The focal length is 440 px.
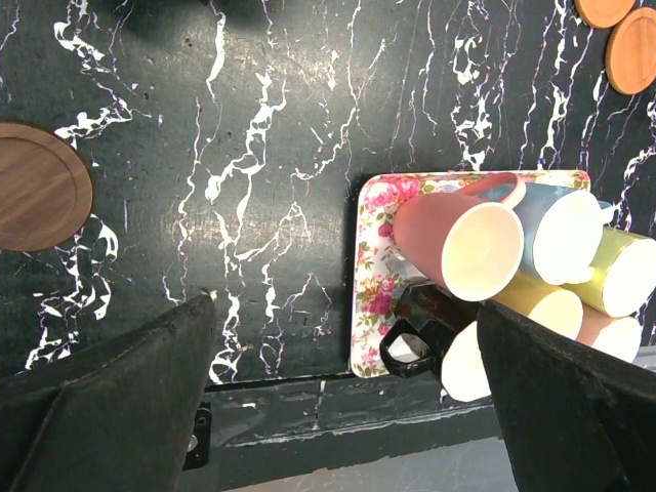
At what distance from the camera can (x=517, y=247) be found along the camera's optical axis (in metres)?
0.36

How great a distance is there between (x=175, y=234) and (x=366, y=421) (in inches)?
11.98

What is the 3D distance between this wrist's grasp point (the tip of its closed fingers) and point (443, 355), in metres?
0.24

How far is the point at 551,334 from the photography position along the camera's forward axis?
0.10 metres

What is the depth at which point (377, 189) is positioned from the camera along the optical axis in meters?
0.41

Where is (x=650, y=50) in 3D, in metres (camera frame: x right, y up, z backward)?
(0.366, 0.222, -0.480)

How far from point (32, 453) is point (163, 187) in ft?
1.02

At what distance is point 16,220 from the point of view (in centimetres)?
32.0

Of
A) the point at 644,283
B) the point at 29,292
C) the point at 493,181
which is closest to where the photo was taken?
the point at 29,292

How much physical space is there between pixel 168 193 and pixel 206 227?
0.04 meters

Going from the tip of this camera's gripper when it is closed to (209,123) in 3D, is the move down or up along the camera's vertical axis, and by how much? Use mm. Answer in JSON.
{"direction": "up", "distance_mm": 114}

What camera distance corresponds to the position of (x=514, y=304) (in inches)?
16.09

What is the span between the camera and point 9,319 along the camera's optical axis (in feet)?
1.12

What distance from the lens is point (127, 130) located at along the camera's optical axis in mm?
332

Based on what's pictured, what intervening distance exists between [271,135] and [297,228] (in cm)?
8.4

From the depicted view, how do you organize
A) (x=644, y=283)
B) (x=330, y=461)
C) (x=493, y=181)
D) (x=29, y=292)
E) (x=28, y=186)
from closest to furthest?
(x=28, y=186) → (x=29, y=292) → (x=493, y=181) → (x=644, y=283) → (x=330, y=461)

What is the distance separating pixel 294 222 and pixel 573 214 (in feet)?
0.78

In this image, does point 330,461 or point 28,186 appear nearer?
point 28,186

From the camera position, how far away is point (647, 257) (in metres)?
0.41

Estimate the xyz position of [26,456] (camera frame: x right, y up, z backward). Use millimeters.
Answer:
(-42, -29, -63)

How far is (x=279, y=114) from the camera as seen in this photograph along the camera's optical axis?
1.200ft

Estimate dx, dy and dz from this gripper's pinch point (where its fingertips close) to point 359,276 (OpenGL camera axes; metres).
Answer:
(0.025, -0.010, -0.286)

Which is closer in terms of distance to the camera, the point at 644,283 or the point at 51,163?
the point at 51,163

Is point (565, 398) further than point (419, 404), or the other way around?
point (419, 404)

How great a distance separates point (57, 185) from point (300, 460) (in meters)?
0.36

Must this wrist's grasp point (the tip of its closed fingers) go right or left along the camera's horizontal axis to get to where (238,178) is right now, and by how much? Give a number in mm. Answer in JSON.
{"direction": "left", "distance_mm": 79}

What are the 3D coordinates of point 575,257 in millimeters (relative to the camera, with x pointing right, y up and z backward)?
(217, -10, -375)
